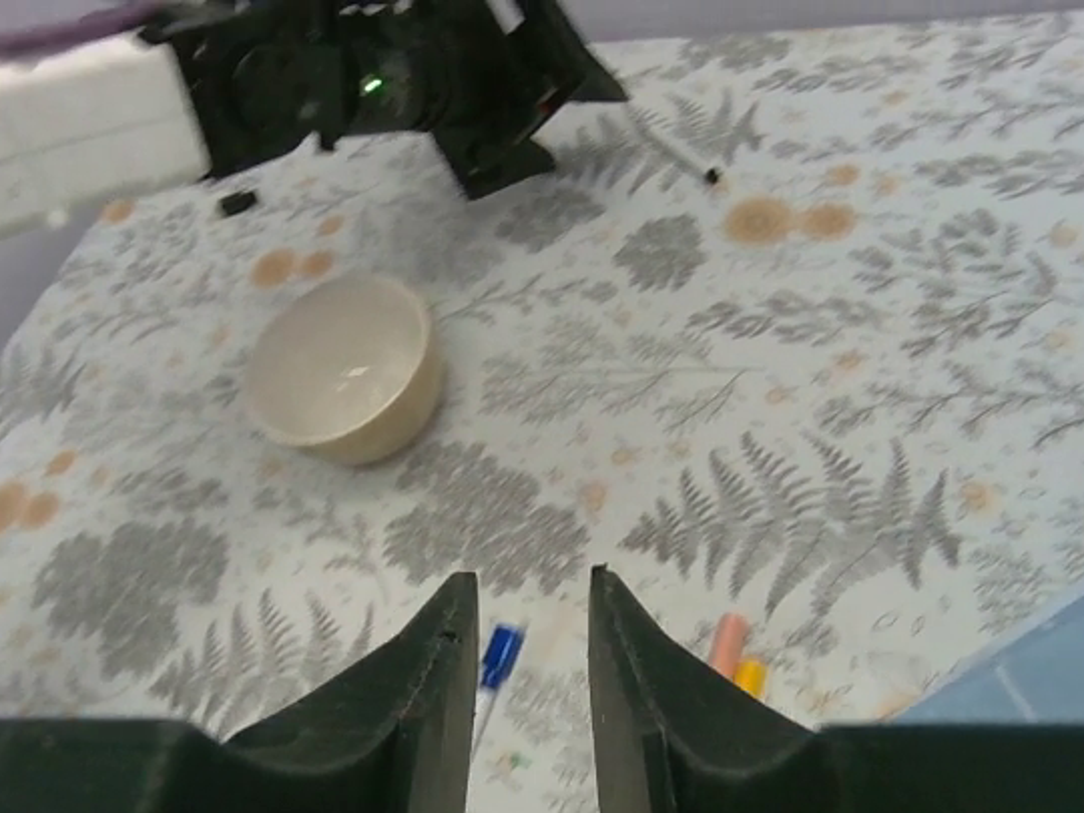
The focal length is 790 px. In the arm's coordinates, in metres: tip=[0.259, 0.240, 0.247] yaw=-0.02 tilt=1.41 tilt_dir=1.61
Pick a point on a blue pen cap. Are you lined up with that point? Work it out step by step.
Blue pen cap: pixel (506, 637)
Where the gripper would land if lowered vertically: (712, 794)
Gap right in the picture ~ -0.093 m
Gap up in the picture ~ 0.076 m
Picture right, in the arm's axes = (cos(yaw), sin(yaw)) = (cos(-0.02), sin(-0.02)) = (1.000, -0.020)
Picture up, in the arm's axes = (-sin(yaw), cos(yaw)) = (0.020, 1.000)
Move = gap right * picture right + gap up * picture up = -0.093 * (1.000, -0.020) + 0.076 * (0.020, 1.000) = (-0.091, 0.078) m
New position = tip + move = (0.259, 0.240) + (-0.091, 0.078) = (0.168, 0.318) m
Distance to move = sqrt((-0.091)**2 + 0.078**2) = 0.120 m
Lined up (within 0.02 m)? 0.120 >= 0.02, so no
